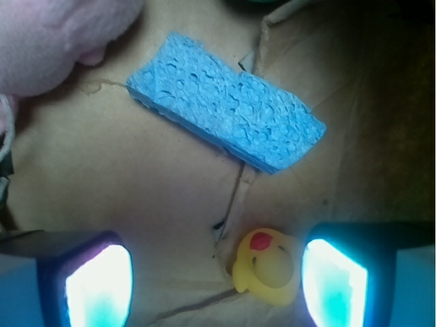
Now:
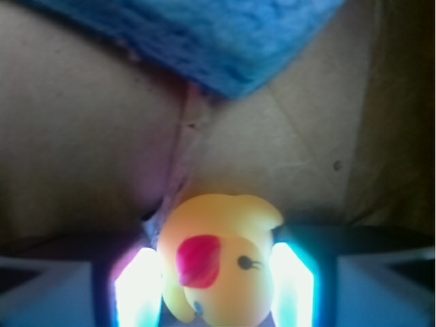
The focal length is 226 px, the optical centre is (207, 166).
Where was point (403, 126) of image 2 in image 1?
[369, 179]
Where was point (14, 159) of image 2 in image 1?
[151, 193]
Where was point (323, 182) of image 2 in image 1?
[316, 212]
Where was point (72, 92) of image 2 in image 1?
[185, 161]
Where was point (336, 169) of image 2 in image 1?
[324, 204]
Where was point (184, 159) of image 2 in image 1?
[238, 196]
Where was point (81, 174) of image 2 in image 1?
[183, 202]
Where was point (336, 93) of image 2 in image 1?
[324, 161]
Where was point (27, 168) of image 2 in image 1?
[157, 198]
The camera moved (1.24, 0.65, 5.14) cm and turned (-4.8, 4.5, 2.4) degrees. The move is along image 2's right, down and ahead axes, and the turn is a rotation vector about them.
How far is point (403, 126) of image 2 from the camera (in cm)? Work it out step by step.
In image 1: (369, 179)
Lens distortion: too large to triangulate
Depth ~ 6.6 cm
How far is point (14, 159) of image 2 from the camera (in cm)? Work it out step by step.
In image 1: (151, 193)
Lens distortion: too large to triangulate
Depth ~ 5.0 cm
